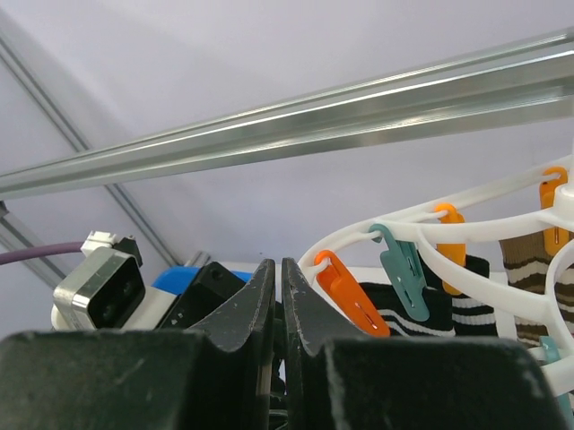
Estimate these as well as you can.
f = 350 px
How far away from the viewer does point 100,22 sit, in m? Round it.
The depth is 0.60m.
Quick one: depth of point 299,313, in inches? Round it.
Somewhere near 3in.
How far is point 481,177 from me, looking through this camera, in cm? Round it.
Maybe 54cm.
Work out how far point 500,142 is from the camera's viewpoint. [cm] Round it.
The depth is 49cm.
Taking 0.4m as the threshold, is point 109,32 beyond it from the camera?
yes
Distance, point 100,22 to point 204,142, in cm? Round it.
Approximately 52cm.
